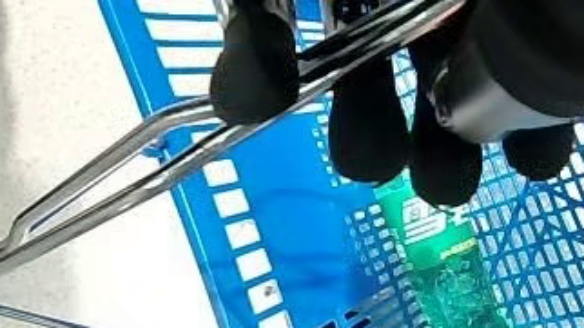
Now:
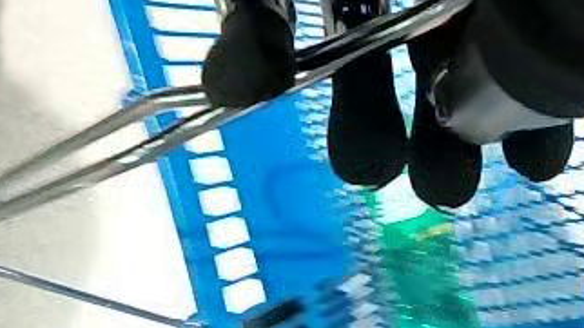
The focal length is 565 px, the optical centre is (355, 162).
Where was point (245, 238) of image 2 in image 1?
[267, 268]
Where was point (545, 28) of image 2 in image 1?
on the gripper
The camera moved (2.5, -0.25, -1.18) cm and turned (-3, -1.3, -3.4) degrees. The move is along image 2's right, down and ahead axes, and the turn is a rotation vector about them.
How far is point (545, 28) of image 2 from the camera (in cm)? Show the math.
Match in image 1: it moves with the camera, so can't triangulate
Estimated depth ≈ 6.8 cm
